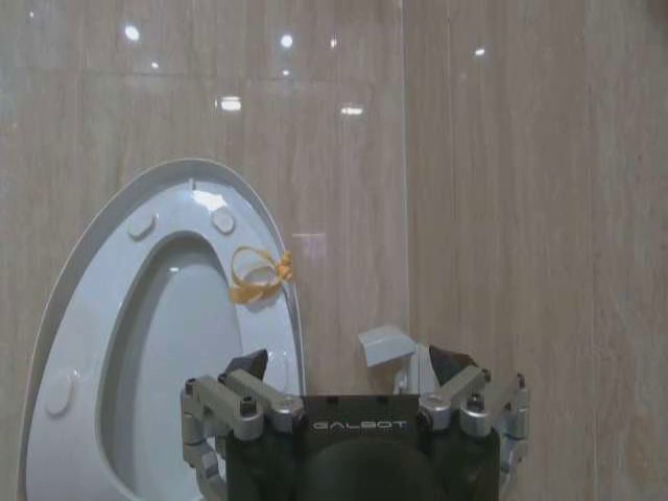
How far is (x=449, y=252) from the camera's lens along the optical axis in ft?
2.000

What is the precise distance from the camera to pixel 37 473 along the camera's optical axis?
15.98 inches

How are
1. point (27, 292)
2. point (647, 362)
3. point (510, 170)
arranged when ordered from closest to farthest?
1. point (647, 362)
2. point (510, 170)
3. point (27, 292)

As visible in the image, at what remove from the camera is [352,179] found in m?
0.826

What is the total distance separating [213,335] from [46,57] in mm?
658

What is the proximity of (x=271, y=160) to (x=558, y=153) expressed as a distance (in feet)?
1.949

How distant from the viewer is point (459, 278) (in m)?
0.574

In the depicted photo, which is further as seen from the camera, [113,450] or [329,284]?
[329,284]

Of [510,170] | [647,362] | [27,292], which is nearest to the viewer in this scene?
[647,362]

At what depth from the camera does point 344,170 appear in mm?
825

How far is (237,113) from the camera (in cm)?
79.8

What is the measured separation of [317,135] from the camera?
2.696 feet

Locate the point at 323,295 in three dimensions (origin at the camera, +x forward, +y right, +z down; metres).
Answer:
(0.798, -0.029, 0.069)

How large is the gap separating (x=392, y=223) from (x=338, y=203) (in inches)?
5.46

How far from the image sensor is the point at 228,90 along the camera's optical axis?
799mm

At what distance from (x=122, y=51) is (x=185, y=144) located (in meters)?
0.211

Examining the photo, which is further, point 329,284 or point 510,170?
point 329,284

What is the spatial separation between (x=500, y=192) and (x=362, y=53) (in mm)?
525

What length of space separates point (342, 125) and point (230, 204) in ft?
1.309

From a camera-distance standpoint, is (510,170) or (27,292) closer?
(510,170)

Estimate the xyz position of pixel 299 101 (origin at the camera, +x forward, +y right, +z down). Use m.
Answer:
(0.821, -0.088, -0.280)

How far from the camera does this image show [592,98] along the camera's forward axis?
321mm

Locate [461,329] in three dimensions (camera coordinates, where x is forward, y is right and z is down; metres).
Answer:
(0.564, 0.210, 0.091)
